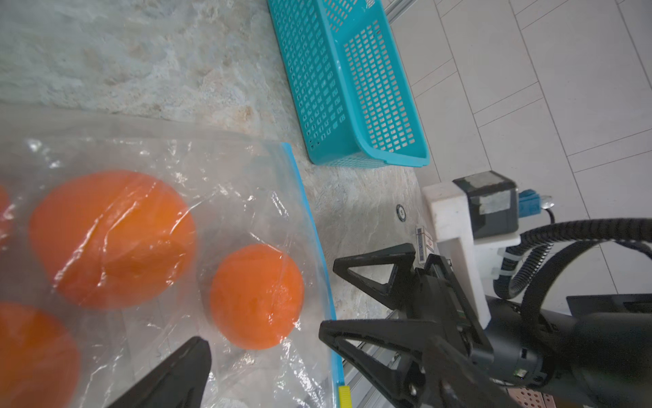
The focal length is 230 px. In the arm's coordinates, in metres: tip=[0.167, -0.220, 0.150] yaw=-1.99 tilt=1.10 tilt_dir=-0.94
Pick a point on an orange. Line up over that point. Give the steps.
Orange: at (248, 274)
Going straight down, the gripper lands at: (197, 333)
Offset right in the picture ≈ 0.013 m
Offset up in the picture ≈ 0.040 m
Picture right, in the arm's axes = (cos(yaw), sin(yaw)) = (cos(-1.99), sin(-1.99)) = (-0.407, -0.913)
Picture up, in the arm's axes = (-sin(yaw), cos(yaw)) = (0.913, -0.407)
Move = offset right * picture right + offset up * picture up = 0.013 * (-0.407, -0.913) + 0.040 * (0.913, -0.407) = (0.031, -0.028) m
New position = tip + move = (0.167, -0.220) + (0.031, -0.028) = (0.198, -0.248) m
Distance to move = sqrt(0.031^2 + (-0.028)^2) = 0.042 m
Lined up before moving (within 0.02 m)? 0.042 >= 0.02, so no
